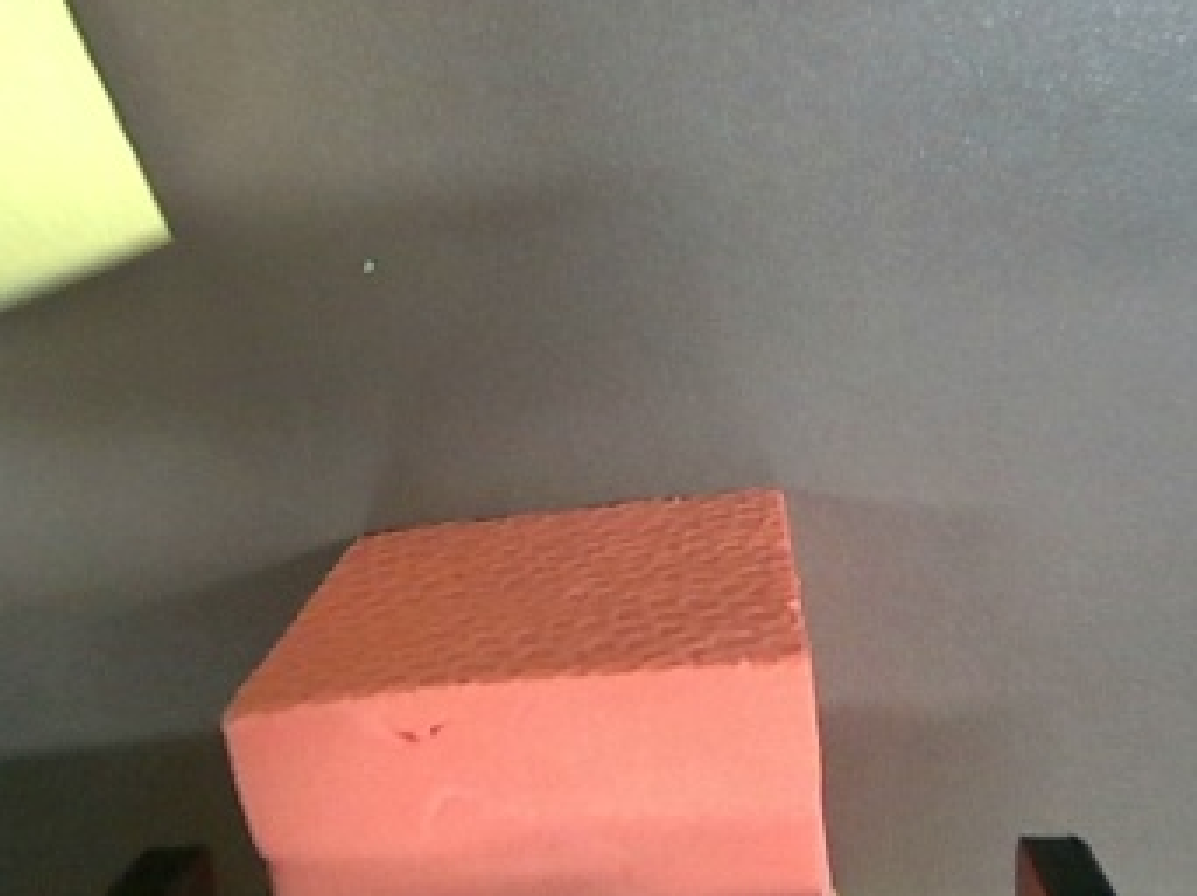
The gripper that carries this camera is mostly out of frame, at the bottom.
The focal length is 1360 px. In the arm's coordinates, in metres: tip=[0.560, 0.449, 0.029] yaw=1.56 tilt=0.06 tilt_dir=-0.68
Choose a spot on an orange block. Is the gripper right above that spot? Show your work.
Orange block: pixel (526, 743)
Going straight down, the gripper lands at: (619, 865)
Offset right in the image: about -0.005 m
Offset up in the image: about 0.029 m
Image right, in the arm's axes = (cos(yaw), sin(yaw)) = (cos(1.56), sin(1.56)) = (0.011, 1.000)
Image up, in the arm's axes = (-sin(yaw), cos(yaw)) = (-1.000, 0.011)
Move = offset right * image right + offset up * image up = -0.005 * (0.011, 1.000) + 0.029 * (-1.000, 0.011) = (-0.029, -0.005) m
New position = tip + move = (0.560, 0.449) + (-0.029, -0.005) = (0.531, 0.444) m
Length of the move = sqrt((-0.029)^2 + (-0.005)^2) = 0.029 m
Lined up (within 0.02 m)? 0.029 >= 0.02, so no
